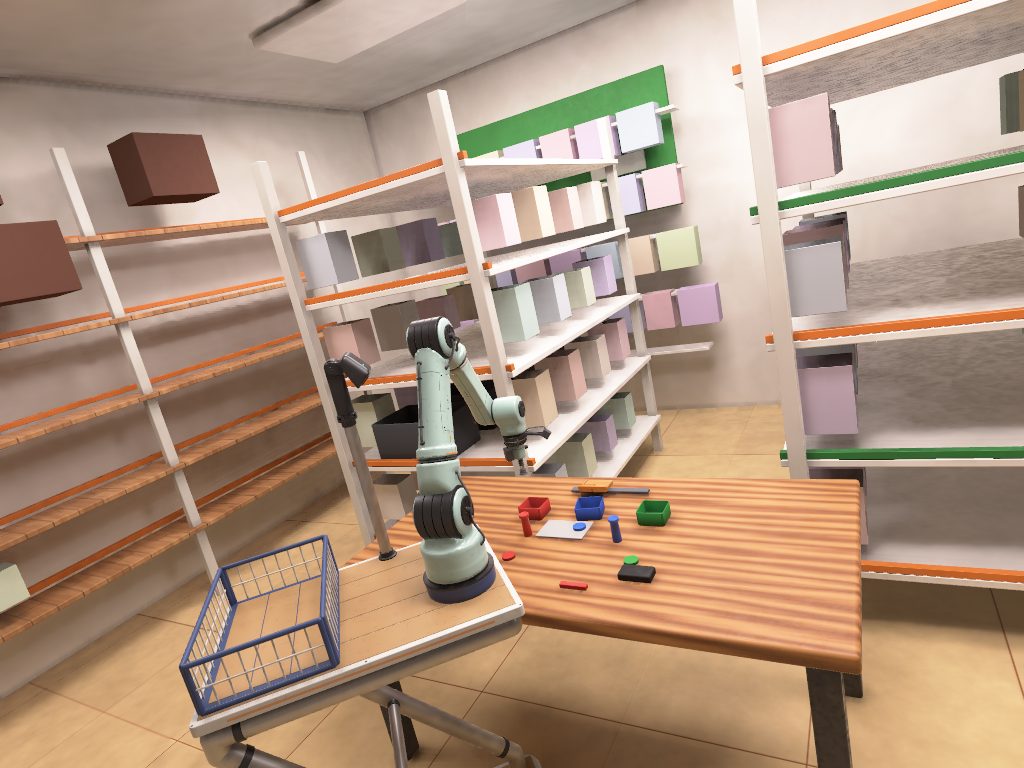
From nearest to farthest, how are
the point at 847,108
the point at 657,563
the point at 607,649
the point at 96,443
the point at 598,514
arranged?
the point at 657,563, the point at 598,514, the point at 607,649, the point at 96,443, the point at 847,108

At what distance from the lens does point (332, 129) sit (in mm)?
5544

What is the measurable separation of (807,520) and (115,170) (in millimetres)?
4373

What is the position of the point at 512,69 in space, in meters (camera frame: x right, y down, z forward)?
(0.004, -2.626, 5.094)

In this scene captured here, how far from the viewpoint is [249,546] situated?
446.3 centimetres

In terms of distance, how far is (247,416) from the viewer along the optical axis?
4.353 m

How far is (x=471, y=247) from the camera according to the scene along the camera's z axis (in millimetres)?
2535

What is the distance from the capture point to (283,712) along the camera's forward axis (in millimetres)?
1223

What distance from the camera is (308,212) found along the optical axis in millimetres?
2935

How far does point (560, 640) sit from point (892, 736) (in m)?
1.254

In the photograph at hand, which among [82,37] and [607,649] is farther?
[82,37]

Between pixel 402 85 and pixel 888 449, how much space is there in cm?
484.3

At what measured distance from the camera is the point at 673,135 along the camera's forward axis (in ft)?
14.994

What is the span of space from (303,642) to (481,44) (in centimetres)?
463.7

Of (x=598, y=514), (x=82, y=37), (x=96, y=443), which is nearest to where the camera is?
(x=598, y=514)

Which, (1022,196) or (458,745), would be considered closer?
(458,745)

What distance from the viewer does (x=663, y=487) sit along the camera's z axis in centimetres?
219.5

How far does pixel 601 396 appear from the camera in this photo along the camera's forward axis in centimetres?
360.6

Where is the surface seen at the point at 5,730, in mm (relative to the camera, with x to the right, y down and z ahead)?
(-2444, 1672, 2944)

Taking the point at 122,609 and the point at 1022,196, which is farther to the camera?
the point at 122,609

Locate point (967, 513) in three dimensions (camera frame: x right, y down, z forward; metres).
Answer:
(1.844, 0.524, 2.470)

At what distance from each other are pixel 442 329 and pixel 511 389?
1.280 m

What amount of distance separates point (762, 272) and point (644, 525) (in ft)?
11.018
